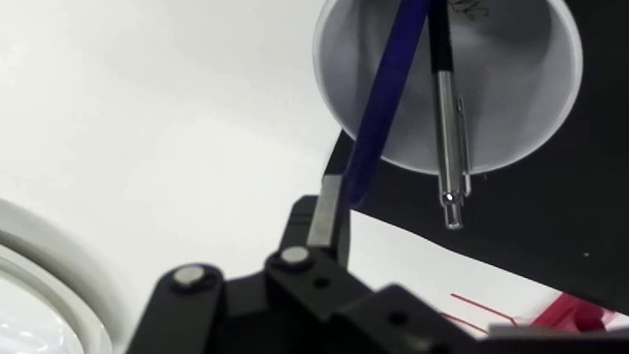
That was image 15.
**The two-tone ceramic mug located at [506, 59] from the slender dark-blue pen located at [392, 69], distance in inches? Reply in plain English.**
The vector from the two-tone ceramic mug located at [506, 59] to the slender dark-blue pen located at [392, 69] has a length of 2.7 inches.

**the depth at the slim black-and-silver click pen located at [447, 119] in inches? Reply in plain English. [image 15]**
The slim black-and-silver click pen located at [447, 119] lies at roughly 8.1 inches from the camera.

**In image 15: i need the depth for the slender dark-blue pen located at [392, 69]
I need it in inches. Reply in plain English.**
From the lens, the slender dark-blue pen located at [392, 69] is about 8.1 inches away.

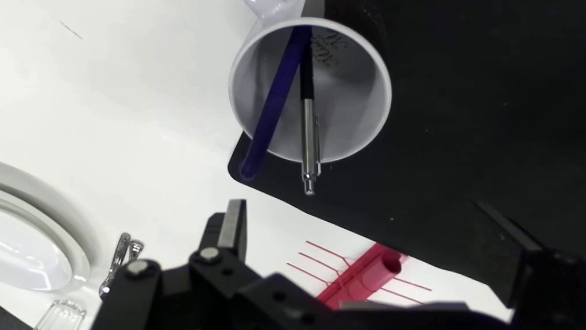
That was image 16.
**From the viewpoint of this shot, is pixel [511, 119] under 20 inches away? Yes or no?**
Yes

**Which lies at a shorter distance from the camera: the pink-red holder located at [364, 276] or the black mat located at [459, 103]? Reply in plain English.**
When the pink-red holder located at [364, 276] and the black mat located at [459, 103] are compared by distance to the camera, the closer is the black mat.

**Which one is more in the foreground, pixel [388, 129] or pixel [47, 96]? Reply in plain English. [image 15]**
When pixel [388, 129] and pixel [47, 96] are compared by distance to the camera, the closer is pixel [388, 129].

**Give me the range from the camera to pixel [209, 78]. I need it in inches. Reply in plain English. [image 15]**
Relative to the camera, pixel [209, 78] sits at a depth of 13.4 inches.

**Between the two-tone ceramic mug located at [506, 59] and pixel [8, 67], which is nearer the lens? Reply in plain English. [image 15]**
Looking at pixel [8, 67] and the two-tone ceramic mug located at [506, 59], the camera sits closer to the two-tone ceramic mug located at [506, 59].

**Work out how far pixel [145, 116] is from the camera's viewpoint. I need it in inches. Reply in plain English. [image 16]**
Pixel [145, 116] sits 14.4 inches from the camera.

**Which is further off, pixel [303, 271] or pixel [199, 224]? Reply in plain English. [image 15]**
Between pixel [303, 271] and pixel [199, 224], the more distant from the lens is pixel [199, 224].

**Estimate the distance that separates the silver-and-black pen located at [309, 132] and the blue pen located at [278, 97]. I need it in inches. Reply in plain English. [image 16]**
Taking depth into account, the silver-and-black pen located at [309, 132] and the blue pen located at [278, 97] are 1.1 inches apart.

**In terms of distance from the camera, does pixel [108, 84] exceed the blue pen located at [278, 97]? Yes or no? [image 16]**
Yes

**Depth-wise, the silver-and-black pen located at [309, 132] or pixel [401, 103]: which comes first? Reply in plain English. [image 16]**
Out of the silver-and-black pen located at [309, 132] and pixel [401, 103], closest to the camera is the silver-and-black pen located at [309, 132].

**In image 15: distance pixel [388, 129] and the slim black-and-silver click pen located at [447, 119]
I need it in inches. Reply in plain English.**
The segment joining pixel [388, 129] and the slim black-and-silver click pen located at [447, 119] has a length of 0.9 inches.

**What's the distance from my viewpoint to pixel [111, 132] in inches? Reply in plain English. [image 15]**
Relative to the camera, pixel [111, 132] sits at a depth of 15.4 inches.

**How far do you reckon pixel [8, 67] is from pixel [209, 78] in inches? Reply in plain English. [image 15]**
The Euclidean distance from pixel [8, 67] to pixel [209, 78] measures 5.0 inches.

